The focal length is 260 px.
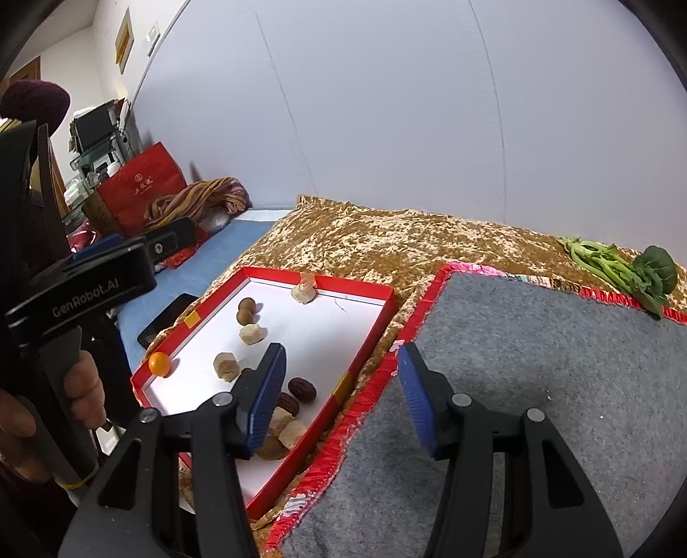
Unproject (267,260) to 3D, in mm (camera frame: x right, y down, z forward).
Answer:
(-132, -42, 456)

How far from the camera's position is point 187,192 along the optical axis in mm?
601

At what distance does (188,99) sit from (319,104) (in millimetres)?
532

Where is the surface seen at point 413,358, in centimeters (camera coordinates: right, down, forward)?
(3.0, 3.1, 10.5)

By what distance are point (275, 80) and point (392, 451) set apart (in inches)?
23.70

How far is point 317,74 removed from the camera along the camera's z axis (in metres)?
0.354

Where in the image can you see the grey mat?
[558,386]

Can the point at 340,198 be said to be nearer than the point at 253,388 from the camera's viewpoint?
No

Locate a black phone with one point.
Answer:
[172,320]

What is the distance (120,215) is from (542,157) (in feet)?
3.249

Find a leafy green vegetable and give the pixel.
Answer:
(623, 271)

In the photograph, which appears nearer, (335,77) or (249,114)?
(335,77)

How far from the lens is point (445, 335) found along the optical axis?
9.06 inches

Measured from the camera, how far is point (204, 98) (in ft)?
1.741

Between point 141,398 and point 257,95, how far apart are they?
593 mm

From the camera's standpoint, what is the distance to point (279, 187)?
608 millimetres

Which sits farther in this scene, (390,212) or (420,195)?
(390,212)

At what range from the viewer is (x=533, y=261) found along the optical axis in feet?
0.883

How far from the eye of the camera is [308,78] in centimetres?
36.8

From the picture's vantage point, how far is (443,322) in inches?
9.47
